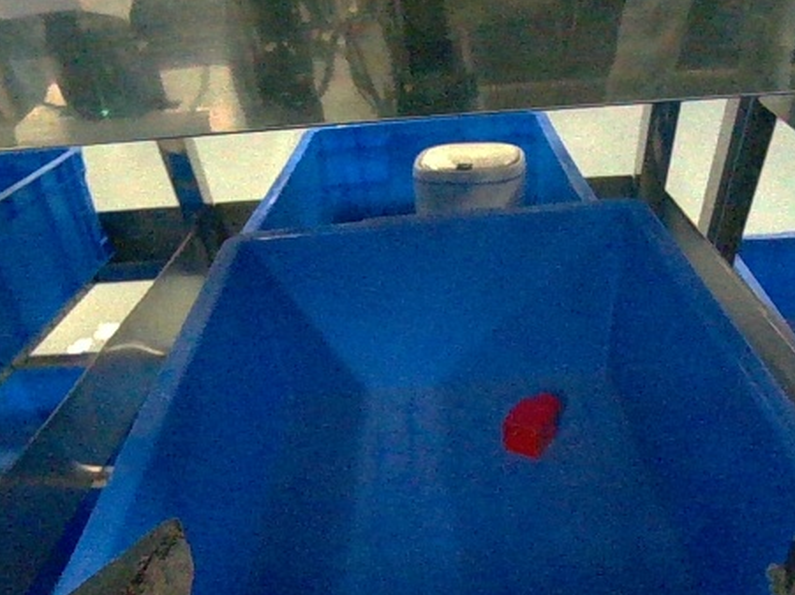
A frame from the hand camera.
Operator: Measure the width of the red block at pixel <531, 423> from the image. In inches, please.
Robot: around 1.8 in
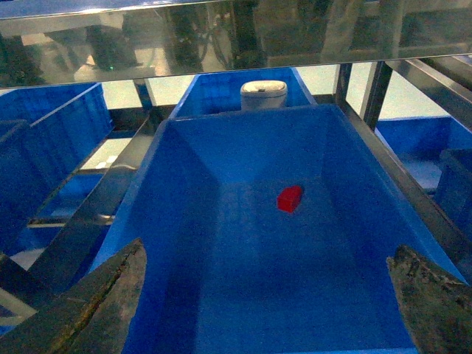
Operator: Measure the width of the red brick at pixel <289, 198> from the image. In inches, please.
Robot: around 1.7 in
